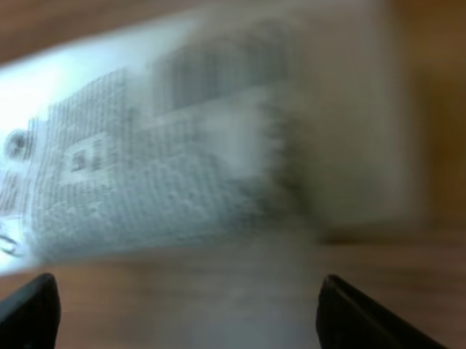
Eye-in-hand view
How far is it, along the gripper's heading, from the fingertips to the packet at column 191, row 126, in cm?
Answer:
About 3.3 centimetres, forward only.
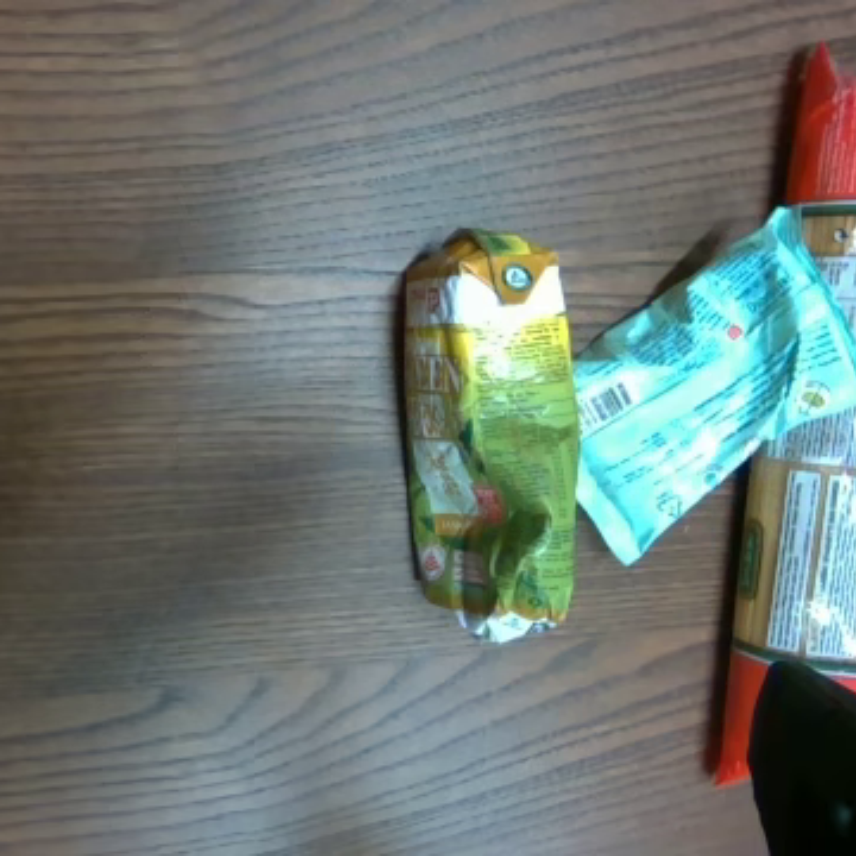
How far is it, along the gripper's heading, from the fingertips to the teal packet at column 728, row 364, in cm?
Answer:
About 20.2 centimetres, forward only.
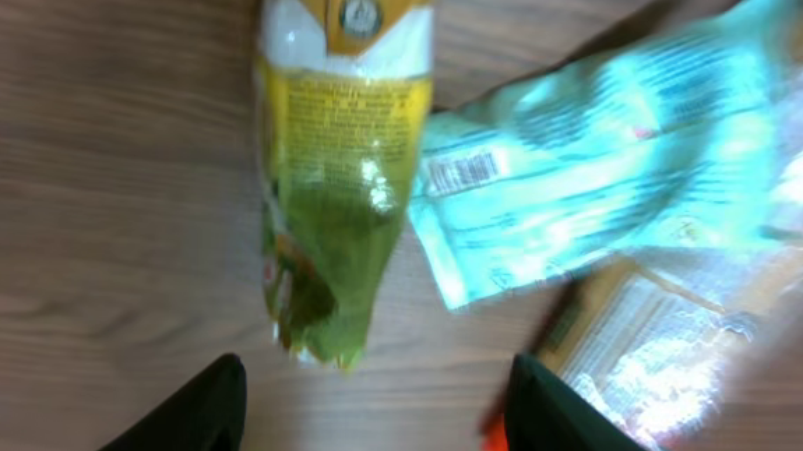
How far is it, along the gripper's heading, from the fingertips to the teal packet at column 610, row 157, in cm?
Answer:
About 7.3 centimetres, forward only.
